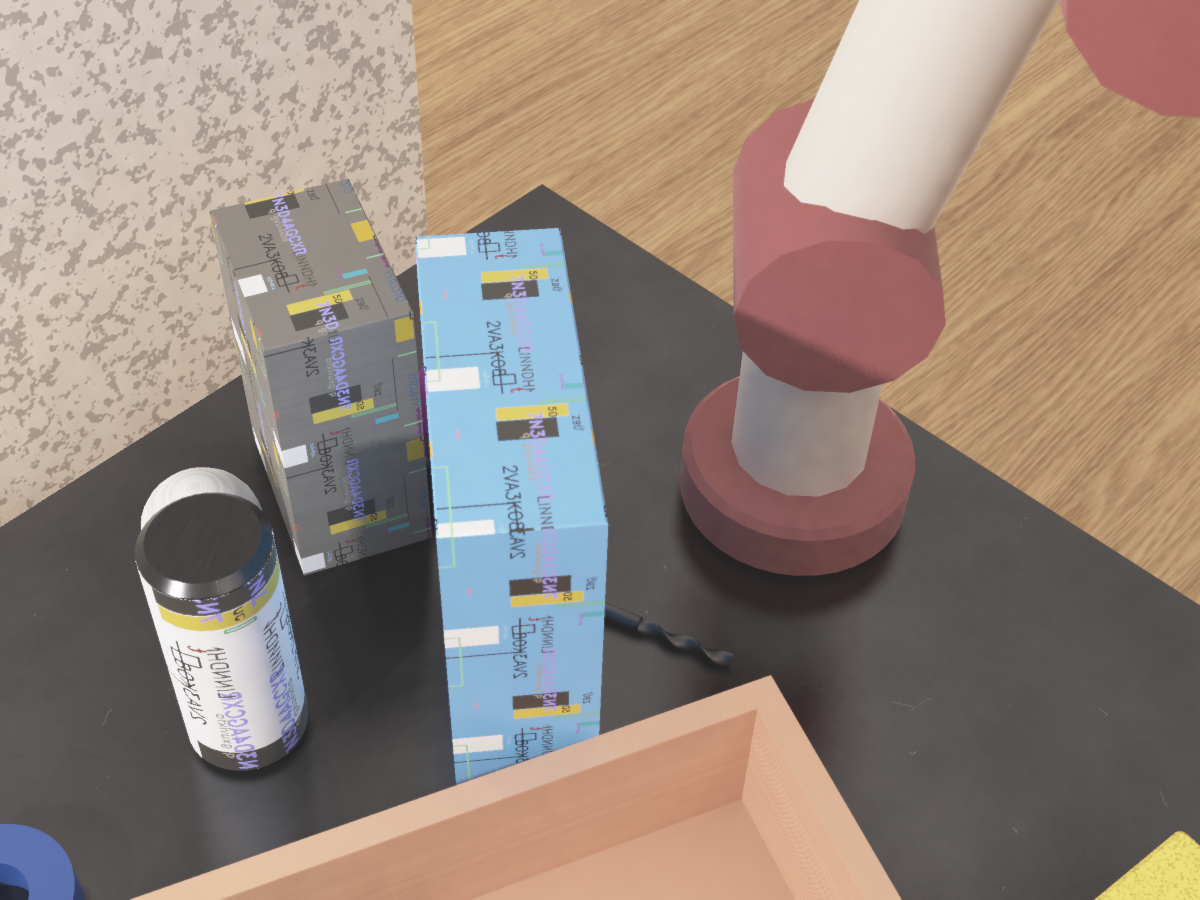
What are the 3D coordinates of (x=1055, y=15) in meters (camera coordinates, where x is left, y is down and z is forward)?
(-0.659, -0.628, 2.367)

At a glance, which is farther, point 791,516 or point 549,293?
point 791,516

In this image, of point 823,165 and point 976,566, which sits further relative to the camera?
point 976,566

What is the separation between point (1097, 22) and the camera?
404 mm

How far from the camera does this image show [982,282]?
6.494 ft

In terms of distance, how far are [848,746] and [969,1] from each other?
33.1 cm

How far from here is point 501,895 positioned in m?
0.679

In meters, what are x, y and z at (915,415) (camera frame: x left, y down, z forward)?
(-0.353, -0.039, 1.829)

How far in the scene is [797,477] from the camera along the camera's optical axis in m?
0.777

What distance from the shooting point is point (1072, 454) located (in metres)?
1.796

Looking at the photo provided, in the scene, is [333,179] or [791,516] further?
[333,179]

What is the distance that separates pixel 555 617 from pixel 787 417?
0.207m

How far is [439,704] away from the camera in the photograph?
74.4 cm

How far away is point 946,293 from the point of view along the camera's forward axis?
6.446 ft

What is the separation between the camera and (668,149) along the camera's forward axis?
2.137 meters

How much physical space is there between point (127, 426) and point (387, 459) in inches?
13.23

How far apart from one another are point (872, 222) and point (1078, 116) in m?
1.679
